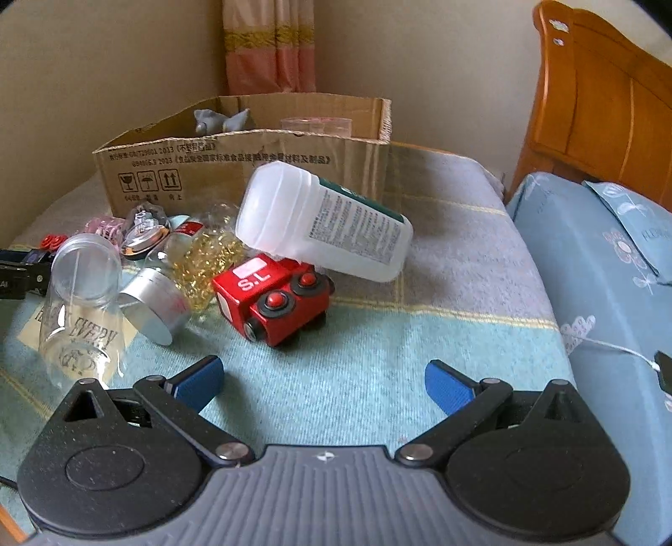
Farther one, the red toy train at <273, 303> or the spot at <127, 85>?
The spot at <127, 85>

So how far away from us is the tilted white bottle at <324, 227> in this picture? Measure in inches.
5.6 inches

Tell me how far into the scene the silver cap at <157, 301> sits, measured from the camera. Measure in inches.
5.4 inches

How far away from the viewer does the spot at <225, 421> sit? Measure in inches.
5.2 inches

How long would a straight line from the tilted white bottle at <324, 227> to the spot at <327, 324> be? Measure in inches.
2.3 inches

